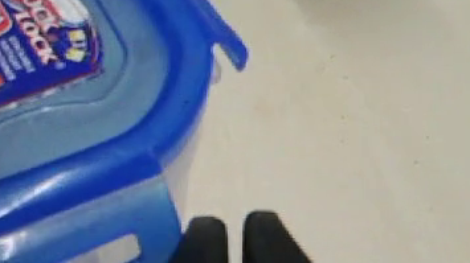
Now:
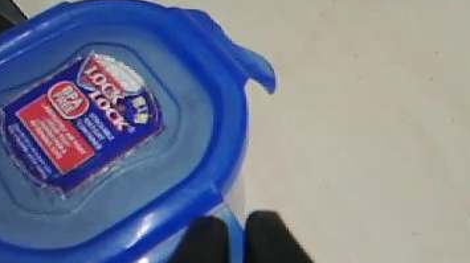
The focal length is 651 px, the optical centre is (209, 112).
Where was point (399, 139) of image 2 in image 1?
[368, 215]
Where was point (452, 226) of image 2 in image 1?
out of view
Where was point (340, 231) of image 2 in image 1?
out of view
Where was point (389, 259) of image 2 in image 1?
out of view
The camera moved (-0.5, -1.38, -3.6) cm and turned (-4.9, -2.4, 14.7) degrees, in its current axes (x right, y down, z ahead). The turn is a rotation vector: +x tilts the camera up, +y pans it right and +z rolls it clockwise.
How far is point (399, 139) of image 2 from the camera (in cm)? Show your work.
In image 1: (368, 215)
Lens distortion: small
Without the rotation = (368, 215) rotated by (4.9, 2.4, -14.7) degrees = (410, 113)
Shift in y = 113 - 139 = -26 px
Pixels from centre = 113 - 112 = 1 px
Depth = (focal length * move down - pixels from centre * move ahead) / shift = (651 * (-1.38) - 1 * (-3.6)) / (-26) = (-898.38 - (-3.6)) / (-26) = -894.78 / (-26) = 34.4 cm
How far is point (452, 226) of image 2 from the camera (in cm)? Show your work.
In image 1: out of view, so can't triangulate
Depth ~ 31.6 cm
